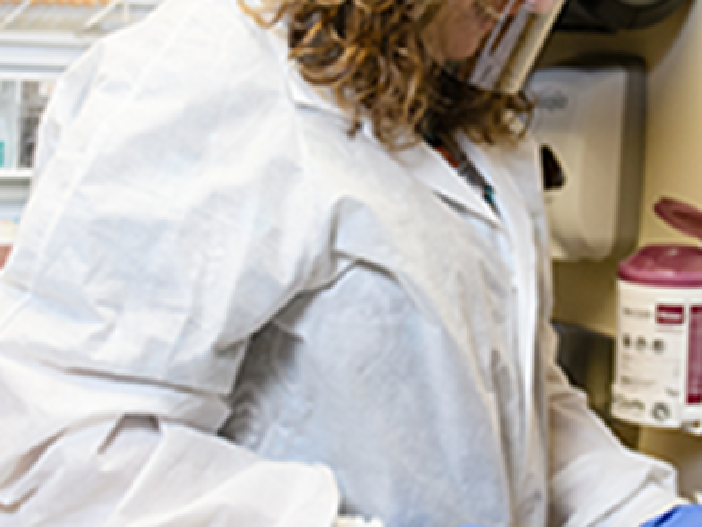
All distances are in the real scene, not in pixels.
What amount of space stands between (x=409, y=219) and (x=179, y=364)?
216 mm

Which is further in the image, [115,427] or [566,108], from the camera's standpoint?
[566,108]

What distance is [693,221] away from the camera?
6.80 feet

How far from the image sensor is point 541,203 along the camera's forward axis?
1.40 m

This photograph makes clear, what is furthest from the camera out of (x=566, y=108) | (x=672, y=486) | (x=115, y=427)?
(x=566, y=108)

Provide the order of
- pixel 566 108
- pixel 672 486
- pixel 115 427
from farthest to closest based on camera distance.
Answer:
1. pixel 566 108
2. pixel 672 486
3. pixel 115 427

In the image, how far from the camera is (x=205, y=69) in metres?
1.15

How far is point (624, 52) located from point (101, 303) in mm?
1404

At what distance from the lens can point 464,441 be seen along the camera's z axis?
1.23 m

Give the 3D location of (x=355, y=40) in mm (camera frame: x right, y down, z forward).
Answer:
(4, -173, 1162)

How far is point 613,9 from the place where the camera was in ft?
6.90

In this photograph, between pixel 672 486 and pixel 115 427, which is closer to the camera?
pixel 115 427

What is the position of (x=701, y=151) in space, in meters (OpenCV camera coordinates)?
(0.52, -0.17, 2.18)

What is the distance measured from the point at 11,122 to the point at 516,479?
1167 mm

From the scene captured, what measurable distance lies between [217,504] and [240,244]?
189mm

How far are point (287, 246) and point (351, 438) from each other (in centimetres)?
18

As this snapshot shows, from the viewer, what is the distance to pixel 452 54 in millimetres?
1256

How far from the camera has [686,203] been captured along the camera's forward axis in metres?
2.19

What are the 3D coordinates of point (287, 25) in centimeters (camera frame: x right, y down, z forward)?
(-5, -19, 119)

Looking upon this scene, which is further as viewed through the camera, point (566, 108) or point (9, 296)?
point (566, 108)

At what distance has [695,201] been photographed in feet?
7.19

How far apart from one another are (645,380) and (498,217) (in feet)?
2.72

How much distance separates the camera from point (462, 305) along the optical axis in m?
1.21
